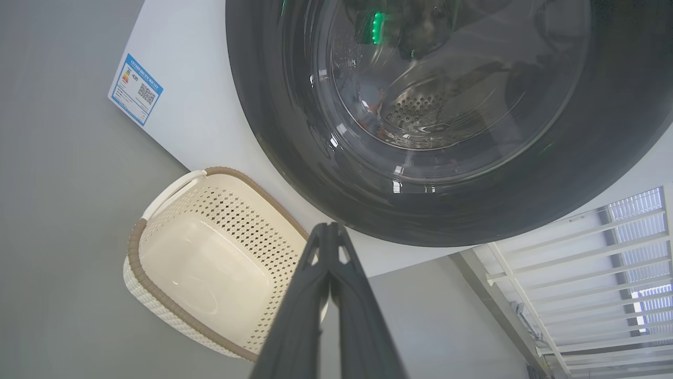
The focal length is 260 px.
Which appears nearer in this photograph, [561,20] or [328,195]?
[561,20]

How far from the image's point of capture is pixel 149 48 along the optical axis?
344mm

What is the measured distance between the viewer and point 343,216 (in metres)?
0.38

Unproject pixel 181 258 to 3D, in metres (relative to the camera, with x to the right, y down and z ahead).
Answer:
(-0.265, 0.127, 0.426)

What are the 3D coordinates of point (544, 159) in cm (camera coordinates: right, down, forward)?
(23.6, -2.7, 28.7)

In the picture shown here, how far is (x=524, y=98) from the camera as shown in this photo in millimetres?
275

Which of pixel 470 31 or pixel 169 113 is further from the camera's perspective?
pixel 169 113

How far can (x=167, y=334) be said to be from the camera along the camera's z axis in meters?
0.36

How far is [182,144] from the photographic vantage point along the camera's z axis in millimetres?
438

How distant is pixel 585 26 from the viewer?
0.719 feet

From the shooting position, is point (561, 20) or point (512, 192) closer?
point (561, 20)

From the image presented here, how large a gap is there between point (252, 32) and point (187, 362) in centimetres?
45.3

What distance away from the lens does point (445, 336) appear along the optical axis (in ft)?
3.26

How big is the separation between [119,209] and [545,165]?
0.59 meters

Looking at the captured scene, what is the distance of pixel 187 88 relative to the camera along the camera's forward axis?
1.210 ft

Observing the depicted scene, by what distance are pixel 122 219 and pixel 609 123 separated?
63.0 centimetres

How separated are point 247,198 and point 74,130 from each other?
286mm

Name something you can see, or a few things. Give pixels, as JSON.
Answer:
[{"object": "white railing", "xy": [578, 252]}]
